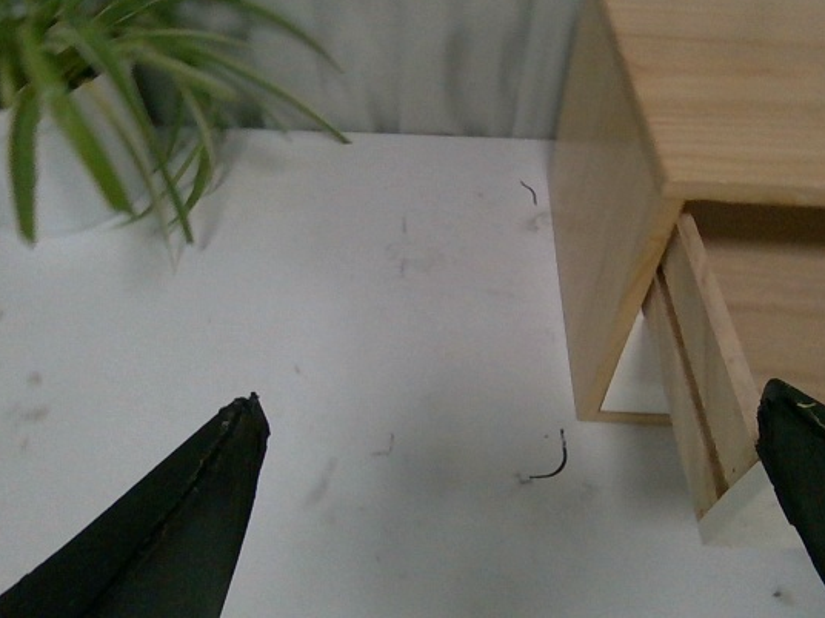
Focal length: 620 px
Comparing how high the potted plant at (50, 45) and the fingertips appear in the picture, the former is higher.
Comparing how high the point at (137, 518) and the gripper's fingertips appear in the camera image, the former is lower.
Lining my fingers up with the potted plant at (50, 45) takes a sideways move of 27 centimeters left.
